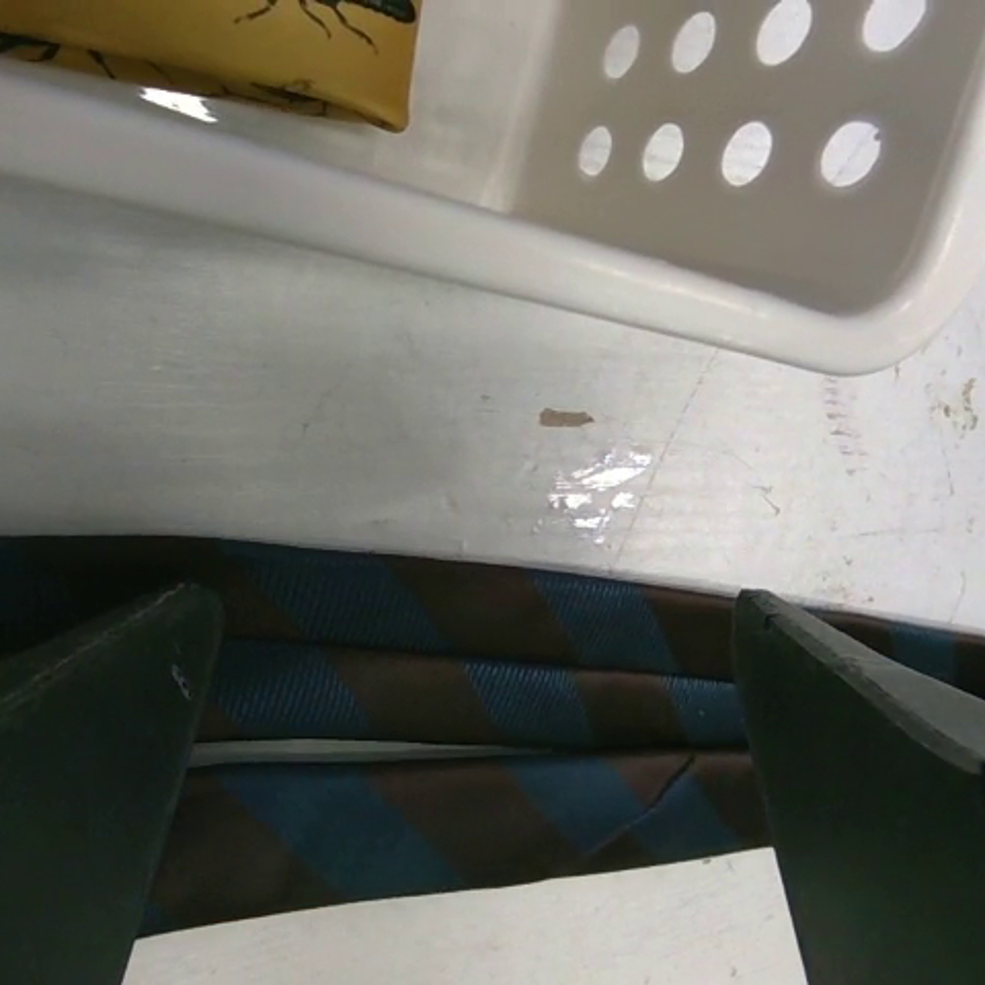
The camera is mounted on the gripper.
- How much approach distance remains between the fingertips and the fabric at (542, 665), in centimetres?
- 1.3cm.
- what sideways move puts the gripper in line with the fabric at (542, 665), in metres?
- For the fabric at (542, 665): 0.015m right.
